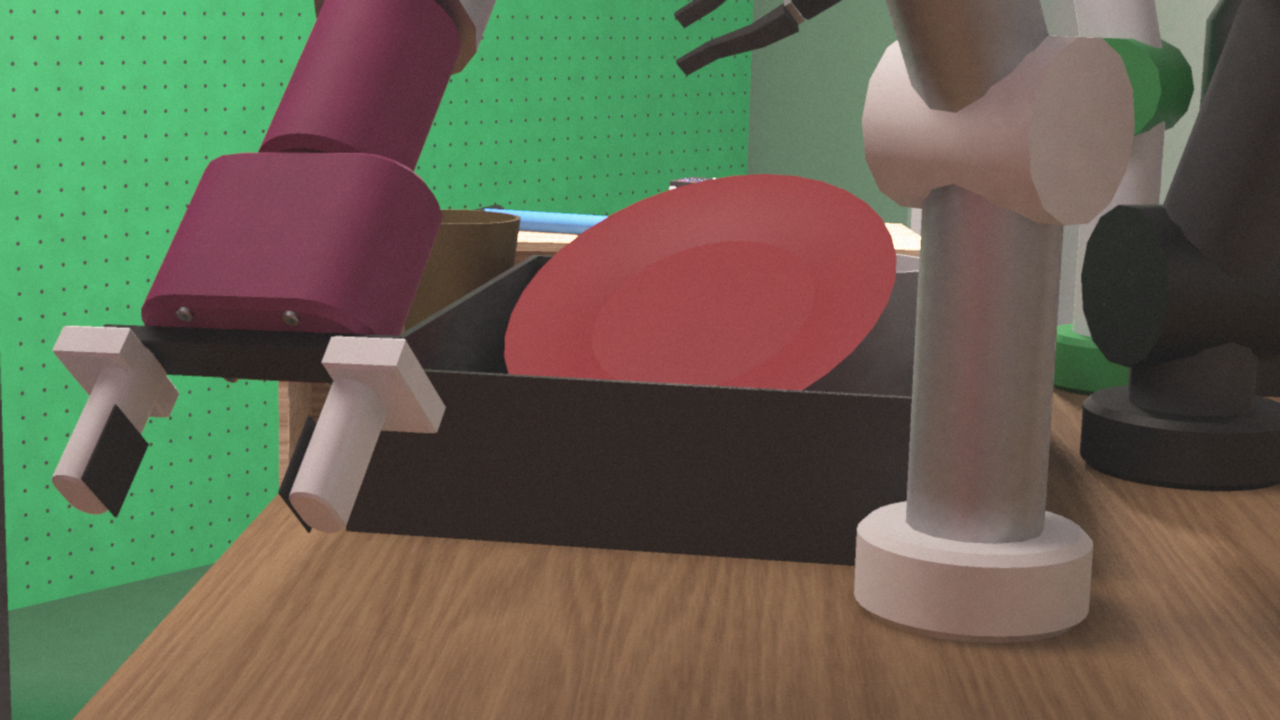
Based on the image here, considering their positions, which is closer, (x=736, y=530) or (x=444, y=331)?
(x=736, y=530)

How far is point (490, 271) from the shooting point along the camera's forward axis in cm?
125.4

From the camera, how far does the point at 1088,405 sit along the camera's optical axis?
1068mm

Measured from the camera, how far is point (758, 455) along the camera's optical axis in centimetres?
87.1

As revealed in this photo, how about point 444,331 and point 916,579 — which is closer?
point 916,579

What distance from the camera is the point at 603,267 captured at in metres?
1.11

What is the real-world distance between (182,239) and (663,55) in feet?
14.41

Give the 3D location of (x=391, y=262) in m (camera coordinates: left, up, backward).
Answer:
(0.070, 0.027, -0.568)

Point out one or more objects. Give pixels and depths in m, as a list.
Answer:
- plate (711, 288): 1.073 m

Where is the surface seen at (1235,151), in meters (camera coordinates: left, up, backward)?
(-0.288, 0.101, -0.979)

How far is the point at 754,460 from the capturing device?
871mm

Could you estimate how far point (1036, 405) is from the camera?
779 mm

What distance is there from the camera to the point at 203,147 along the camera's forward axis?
3.95 m

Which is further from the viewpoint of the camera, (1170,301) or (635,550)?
(1170,301)

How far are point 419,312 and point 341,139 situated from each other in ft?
2.21

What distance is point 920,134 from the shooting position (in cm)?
76.4

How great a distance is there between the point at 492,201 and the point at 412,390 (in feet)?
13.24

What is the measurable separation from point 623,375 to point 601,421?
16.1 cm
